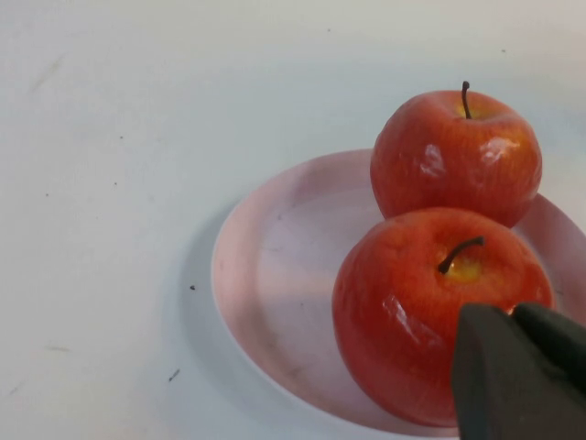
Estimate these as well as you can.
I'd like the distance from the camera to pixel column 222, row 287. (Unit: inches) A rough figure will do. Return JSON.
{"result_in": 10}
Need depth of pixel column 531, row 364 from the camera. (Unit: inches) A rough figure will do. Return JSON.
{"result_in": 3}
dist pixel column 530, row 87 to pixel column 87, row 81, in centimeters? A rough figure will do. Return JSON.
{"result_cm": 34}
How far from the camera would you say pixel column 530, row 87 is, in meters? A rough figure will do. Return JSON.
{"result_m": 0.43}
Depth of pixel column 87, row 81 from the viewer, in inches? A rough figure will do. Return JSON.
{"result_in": 17}
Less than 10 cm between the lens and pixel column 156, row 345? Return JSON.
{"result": false}
